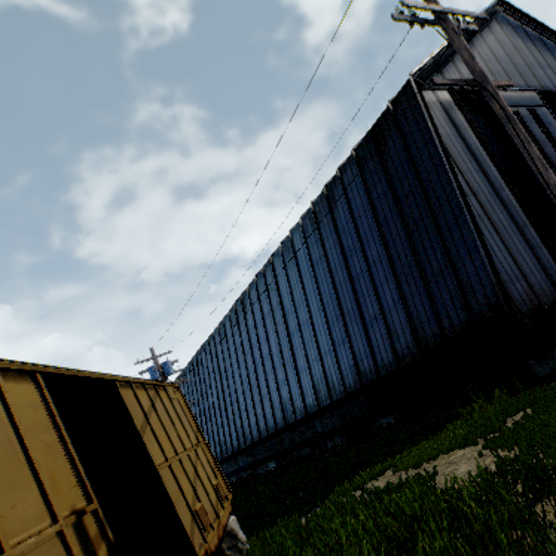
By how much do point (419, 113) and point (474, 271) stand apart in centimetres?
637

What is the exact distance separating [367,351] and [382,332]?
4.71 ft

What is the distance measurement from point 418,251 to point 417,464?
8962 millimetres

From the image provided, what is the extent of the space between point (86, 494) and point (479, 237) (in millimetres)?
13838

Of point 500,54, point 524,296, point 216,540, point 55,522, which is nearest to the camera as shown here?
point 55,522

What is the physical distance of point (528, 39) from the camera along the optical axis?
81.6 feet

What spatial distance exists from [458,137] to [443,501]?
15208 millimetres

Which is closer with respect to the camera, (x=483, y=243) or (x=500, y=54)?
(x=483, y=243)

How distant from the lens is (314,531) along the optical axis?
8222 mm

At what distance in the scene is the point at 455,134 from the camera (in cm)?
1758

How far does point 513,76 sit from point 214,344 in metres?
28.4

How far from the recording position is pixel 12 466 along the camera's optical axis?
173 inches

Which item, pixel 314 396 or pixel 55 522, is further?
pixel 314 396

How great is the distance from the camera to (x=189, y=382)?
47.1 meters

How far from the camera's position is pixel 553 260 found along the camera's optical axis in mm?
16472

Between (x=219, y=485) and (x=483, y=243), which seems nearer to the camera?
(x=219, y=485)

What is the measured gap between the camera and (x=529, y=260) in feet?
52.1

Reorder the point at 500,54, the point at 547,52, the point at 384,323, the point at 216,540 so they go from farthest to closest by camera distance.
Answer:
the point at 547,52
the point at 500,54
the point at 384,323
the point at 216,540

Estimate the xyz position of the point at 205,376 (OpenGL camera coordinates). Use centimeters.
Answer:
(-593, -852, -4218)

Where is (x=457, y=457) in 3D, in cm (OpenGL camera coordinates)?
(374, -371, -947)

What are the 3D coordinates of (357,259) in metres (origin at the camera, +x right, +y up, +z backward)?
(3.65, 0.84, -20.95)

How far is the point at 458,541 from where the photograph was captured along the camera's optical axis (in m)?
4.54

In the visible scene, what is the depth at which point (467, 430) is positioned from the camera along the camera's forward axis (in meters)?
10.4
